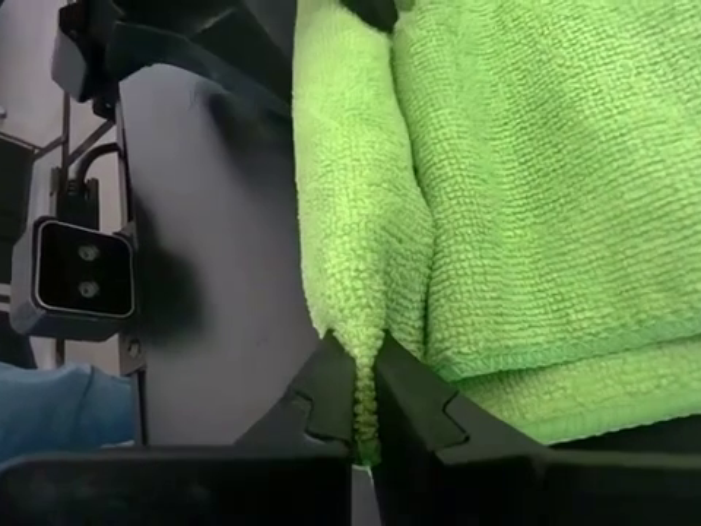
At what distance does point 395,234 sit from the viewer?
4.48 inches

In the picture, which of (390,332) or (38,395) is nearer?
(390,332)

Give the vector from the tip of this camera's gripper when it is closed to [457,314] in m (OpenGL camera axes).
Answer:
(0.023, 0.007, -0.006)

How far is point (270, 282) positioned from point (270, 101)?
75 millimetres

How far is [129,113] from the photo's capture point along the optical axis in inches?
10.86

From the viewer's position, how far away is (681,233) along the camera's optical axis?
0.112 m

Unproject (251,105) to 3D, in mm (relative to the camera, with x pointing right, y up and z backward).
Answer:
(-45, 72, -215)

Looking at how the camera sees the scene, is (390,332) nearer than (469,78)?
Yes

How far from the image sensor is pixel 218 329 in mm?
194

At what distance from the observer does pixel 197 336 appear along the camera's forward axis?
0.199m

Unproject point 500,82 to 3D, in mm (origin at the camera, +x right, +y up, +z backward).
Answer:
(44, 54, -145)

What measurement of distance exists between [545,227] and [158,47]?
0.506 feet

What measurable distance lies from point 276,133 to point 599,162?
0.126 m

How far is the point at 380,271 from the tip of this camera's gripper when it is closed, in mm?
18

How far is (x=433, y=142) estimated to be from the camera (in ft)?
0.446

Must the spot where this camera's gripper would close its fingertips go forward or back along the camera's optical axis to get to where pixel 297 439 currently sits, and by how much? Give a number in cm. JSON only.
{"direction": "back", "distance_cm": 5.0}

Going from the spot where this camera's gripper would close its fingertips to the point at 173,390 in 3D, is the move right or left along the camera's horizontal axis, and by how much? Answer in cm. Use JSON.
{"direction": "left", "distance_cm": 8.0}

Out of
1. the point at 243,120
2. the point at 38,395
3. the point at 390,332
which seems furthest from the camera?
the point at 38,395

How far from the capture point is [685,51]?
0.125 meters

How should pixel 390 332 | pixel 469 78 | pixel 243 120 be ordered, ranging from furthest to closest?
pixel 243 120, pixel 469 78, pixel 390 332

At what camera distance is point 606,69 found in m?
0.130

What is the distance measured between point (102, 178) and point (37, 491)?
0.860ft

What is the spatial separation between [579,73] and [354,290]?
3.48 inches

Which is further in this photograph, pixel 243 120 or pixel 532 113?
pixel 243 120

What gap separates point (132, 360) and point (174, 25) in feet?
0.490

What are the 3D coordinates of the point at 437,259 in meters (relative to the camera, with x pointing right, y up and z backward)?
(0.022, 0.001, -0.123)

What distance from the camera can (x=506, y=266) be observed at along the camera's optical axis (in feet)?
0.404
